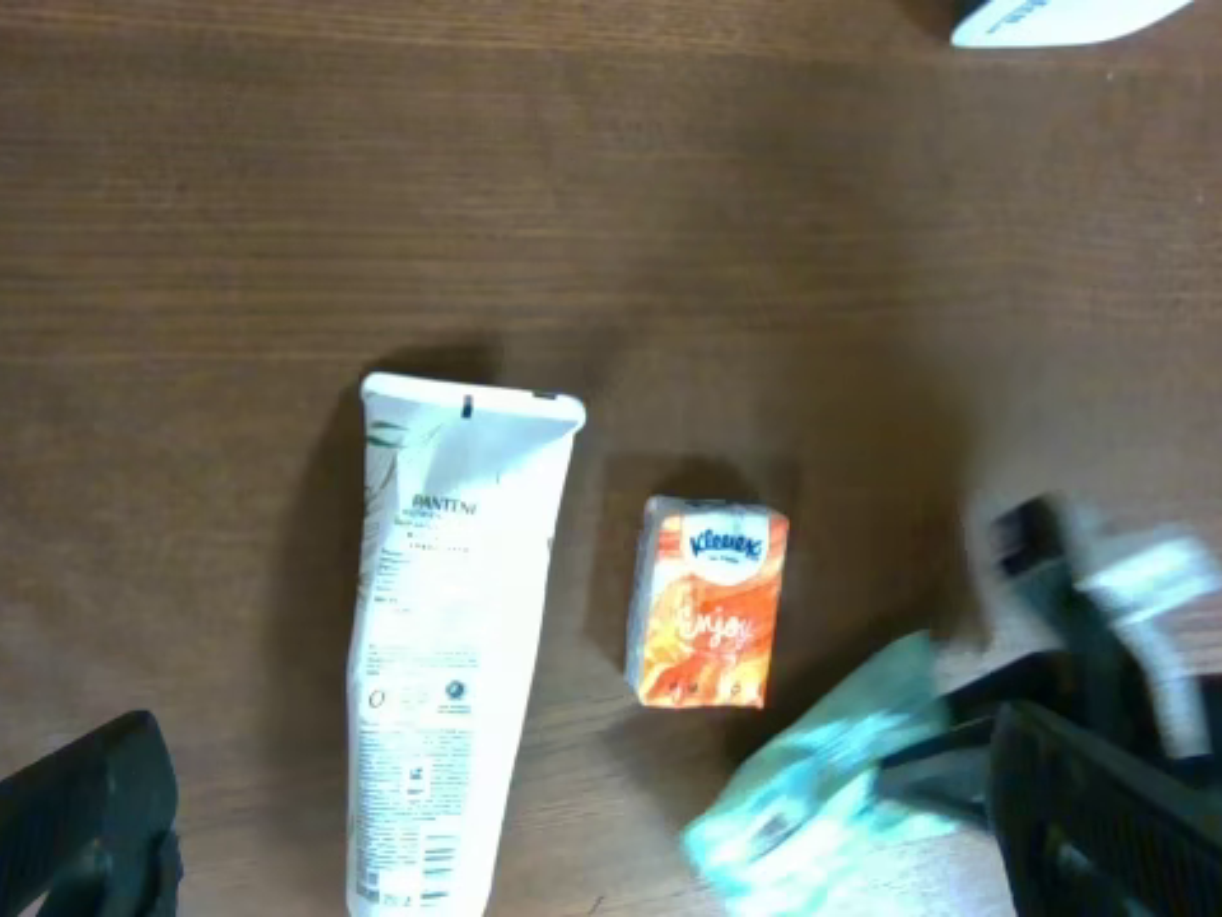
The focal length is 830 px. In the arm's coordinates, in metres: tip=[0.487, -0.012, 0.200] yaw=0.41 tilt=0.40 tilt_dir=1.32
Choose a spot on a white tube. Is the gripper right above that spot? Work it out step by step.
White tube: pixel (467, 441)
Spot straight below the gripper: (442, 488)
Gap right in the picture ≈ 0.009 m
Gap up in the picture ≈ 0.015 m
Picture right, in the arm's axes = (cos(yaw), sin(yaw)) = (cos(0.41), sin(0.41)) = (0.917, 0.399)
Picture up, in the arm's axes = (-sin(yaw), cos(yaw)) = (-0.399, 0.917)
Move = gap right · picture right + gap up · picture up = 0.009 · (0.917, 0.399) + 0.015 · (-0.399, 0.917) = (0.002, 0.017) m
New position = tip + move = (0.487, -0.012) + (0.002, 0.017) = (0.489, 0.005) m
Distance to move = √(0.002² + 0.017²) = 0.017 m
Lined up (within 0.02 m)? 0.017 < 0.02, so yes
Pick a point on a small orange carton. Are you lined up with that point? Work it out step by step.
Small orange carton: pixel (711, 543)
Spot straight below the gripper: (442, 488)
Gap right in the picture ≈ 0.096 m
Gap up in the picture ≈ -0.024 m
Picture right, in the arm's axes = (cos(yaw), sin(yaw)) = (cos(0.41), sin(0.41)) = (0.917, 0.399)
Picture up, in the arm's axes = (-sin(yaw), cos(yaw)) = (-0.399, 0.917)
Move = gap right · picture right + gap up · picture up = 0.096 · (0.917, 0.399) + (-0.024) · (-0.399, 0.917) = (0.098, 0.016) m
New position = tip + move = (0.487, -0.012) + (0.098, 0.016) = (0.585, 0.004) m
Distance to move = √(0.098² + 0.016²) = 0.099 m
Lined up (within 0.02 m)? 0.099 ≥ 0.02, so no
